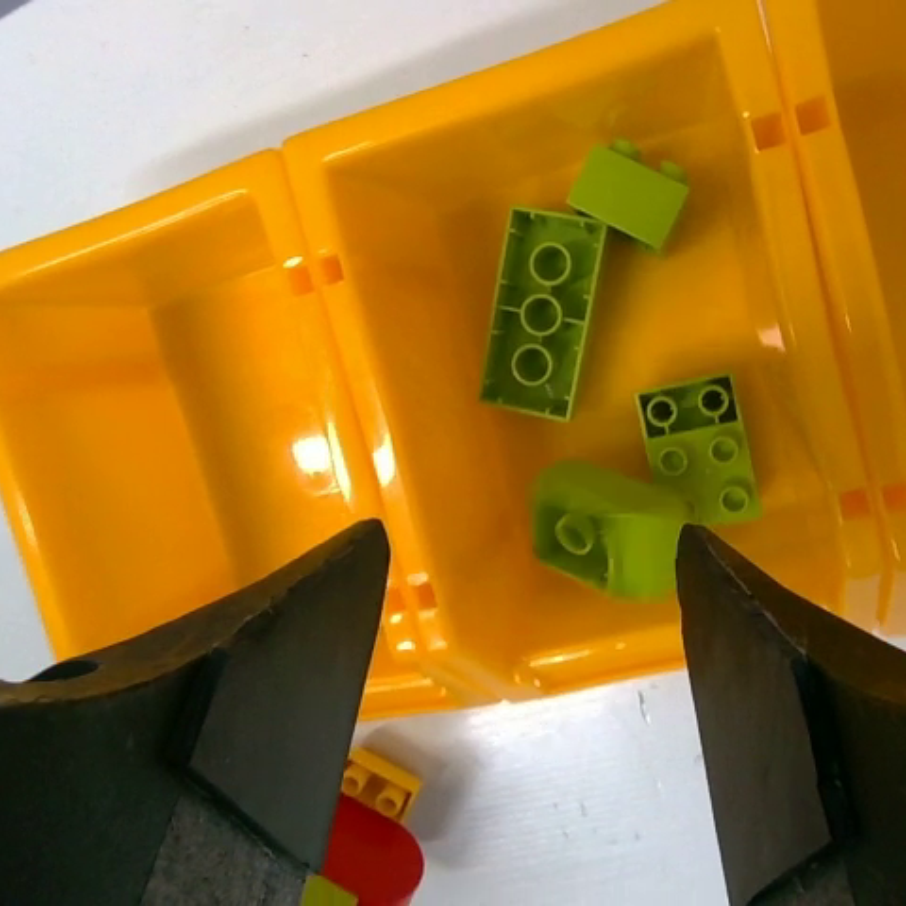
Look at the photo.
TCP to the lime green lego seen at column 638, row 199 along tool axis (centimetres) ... 11
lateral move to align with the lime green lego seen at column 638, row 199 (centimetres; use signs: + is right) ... 3
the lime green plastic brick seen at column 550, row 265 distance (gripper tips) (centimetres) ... 12
